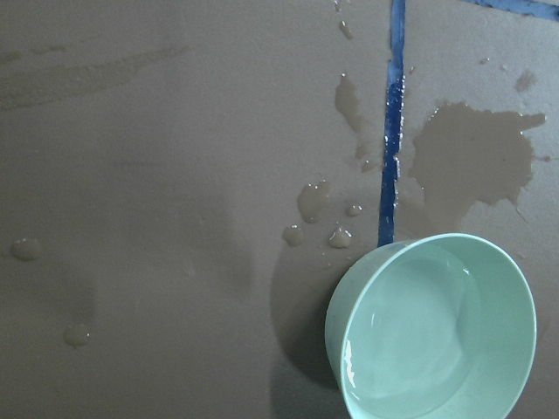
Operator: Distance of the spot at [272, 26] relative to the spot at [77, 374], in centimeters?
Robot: About 19.9 centimeters
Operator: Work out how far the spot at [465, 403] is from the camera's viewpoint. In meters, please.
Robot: About 0.233 meters
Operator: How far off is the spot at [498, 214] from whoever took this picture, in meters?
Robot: About 0.265 meters
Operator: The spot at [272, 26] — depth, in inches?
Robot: About 8.3 inches
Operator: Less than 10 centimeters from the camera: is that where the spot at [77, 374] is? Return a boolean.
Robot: False
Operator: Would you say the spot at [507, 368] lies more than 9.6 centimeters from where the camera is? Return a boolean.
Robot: True
